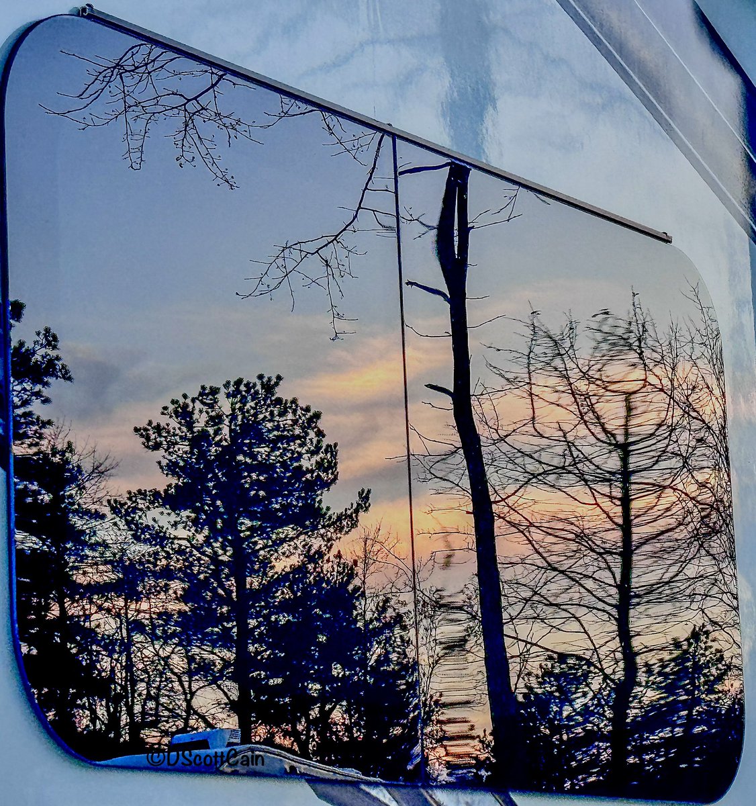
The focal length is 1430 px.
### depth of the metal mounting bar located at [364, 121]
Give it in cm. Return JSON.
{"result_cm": 128}

